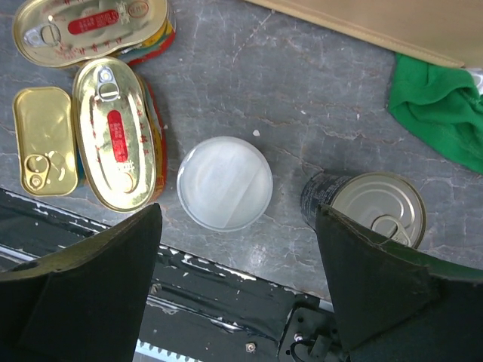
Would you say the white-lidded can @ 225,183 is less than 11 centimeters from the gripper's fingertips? yes
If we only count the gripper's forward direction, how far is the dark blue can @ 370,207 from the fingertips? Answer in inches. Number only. 1.7
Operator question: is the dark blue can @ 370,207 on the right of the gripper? yes
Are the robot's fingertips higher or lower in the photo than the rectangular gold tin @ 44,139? lower
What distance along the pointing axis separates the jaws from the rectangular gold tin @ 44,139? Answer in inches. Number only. 4.8
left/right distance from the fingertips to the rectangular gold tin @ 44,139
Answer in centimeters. 18.2 to the left
